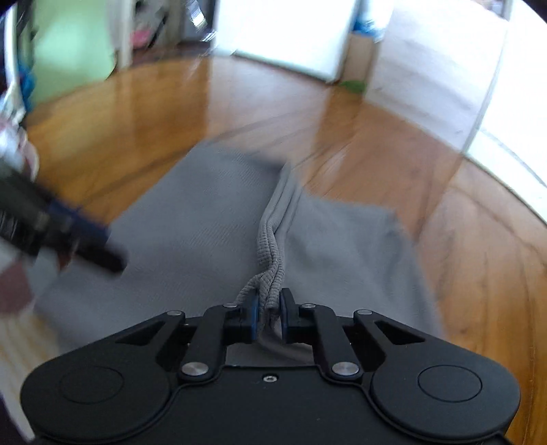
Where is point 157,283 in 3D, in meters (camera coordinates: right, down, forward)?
(-0.072, 0.030, 0.156)

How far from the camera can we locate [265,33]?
995 millimetres

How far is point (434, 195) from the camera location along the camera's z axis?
15.43 inches

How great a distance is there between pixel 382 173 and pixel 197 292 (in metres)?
0.368

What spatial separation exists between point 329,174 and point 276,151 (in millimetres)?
87

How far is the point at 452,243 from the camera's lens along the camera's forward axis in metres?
0.301

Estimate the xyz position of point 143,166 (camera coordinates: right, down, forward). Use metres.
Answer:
(-0.158, -0.093, 0.292)

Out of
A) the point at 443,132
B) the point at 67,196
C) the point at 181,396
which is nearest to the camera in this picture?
the point at 181,396

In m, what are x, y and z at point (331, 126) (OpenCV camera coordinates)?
(0.141, -0.244, 0.503)

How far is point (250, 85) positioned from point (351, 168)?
0.476 metres

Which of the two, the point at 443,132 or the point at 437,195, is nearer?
the point at 437,195

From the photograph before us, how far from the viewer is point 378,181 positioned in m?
0.369

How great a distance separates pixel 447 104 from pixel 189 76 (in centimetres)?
90.8

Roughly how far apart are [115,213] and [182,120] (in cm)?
26.0

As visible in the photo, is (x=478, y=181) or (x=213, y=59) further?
(x=213, y=59)

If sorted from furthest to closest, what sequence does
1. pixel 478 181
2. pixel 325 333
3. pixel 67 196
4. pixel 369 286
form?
pixel 478 181 > pixel 67 196 > pixel 369 286 > pixel 325 333

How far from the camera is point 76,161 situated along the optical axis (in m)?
0.284

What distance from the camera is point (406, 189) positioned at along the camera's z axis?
14.74 inches

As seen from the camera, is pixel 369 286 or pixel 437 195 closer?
pixel 369 286

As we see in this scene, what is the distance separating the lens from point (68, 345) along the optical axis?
11.0 centimetres

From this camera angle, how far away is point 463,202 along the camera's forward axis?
41.2 centimetres

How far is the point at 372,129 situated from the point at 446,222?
0.342m

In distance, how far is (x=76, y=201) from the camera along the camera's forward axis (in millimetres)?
232
